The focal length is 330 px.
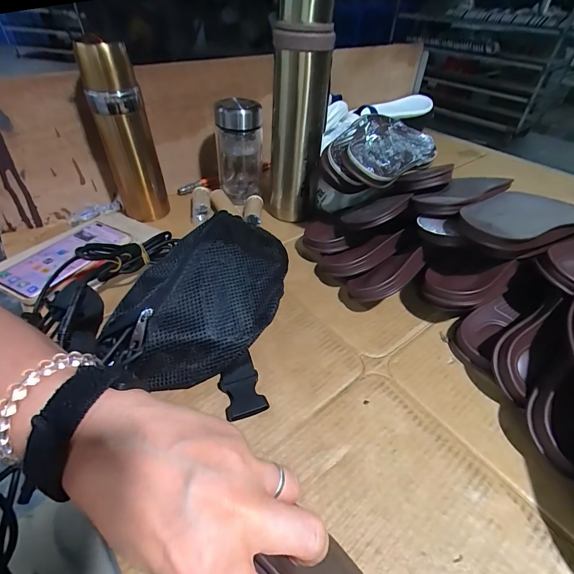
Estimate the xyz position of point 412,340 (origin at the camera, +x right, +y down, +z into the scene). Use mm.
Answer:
(148, 64, 396)

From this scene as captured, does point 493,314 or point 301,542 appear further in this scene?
point 493,314

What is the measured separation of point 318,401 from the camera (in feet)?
1.100

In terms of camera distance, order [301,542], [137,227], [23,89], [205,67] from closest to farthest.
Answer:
[301,542] < [23,89] < [137,227] < [205,67]

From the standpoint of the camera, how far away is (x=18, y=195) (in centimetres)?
49.1

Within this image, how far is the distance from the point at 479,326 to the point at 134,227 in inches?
20.55

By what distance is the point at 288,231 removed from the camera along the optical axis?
0.555 meters

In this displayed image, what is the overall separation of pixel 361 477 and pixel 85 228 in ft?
1.630

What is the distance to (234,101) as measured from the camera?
517 millimetres

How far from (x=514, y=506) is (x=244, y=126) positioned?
554 millimetres

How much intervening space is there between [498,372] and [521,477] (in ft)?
0.302

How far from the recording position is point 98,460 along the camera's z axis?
15.5 cm

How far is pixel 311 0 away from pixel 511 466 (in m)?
0.534

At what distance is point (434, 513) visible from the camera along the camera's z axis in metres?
0.267

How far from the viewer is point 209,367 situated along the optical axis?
1.092 ft

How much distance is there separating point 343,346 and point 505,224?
0.725ft

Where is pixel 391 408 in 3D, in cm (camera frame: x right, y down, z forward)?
(10.4, 12.0, 33.0)

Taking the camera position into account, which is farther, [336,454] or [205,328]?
[205,328]

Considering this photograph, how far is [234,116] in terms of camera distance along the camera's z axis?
1.676 ft

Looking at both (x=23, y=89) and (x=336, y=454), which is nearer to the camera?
(x=336, y=454)

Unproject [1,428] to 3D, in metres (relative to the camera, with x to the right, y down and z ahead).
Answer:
(-0.143, 0.071, 0.167)

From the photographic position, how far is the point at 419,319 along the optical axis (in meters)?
0.420

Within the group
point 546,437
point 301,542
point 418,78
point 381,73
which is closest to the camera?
point 301,542
